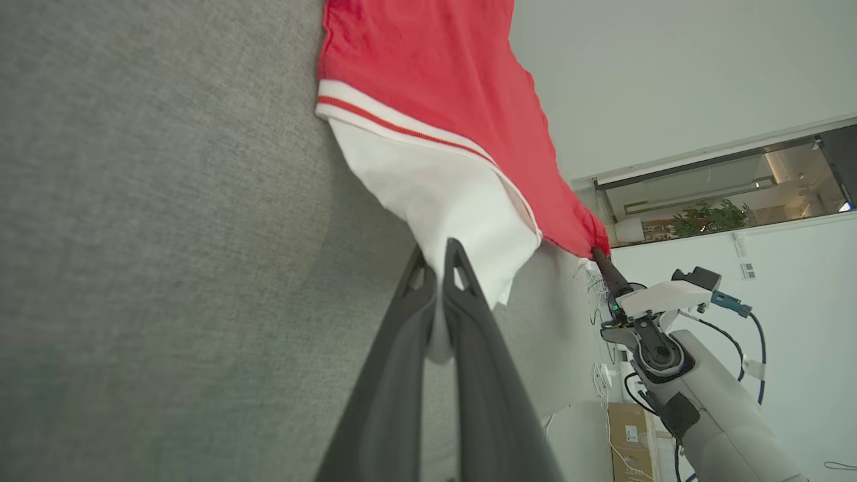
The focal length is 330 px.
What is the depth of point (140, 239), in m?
0.09
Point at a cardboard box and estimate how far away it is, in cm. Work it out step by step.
Position in the image: (629, 427)
Edge pixels: (612, 444), (649, 440)
Apparent span = √((649 − 612)² + (444 − 440)²) = 37 px
Actual span ≈ 23.6 cm
Depth = focal length × actual span / apparent span = 330 × 23.6 / 37 = 210.5 cm
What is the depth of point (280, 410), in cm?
12.3
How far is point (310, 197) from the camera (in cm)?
13.4
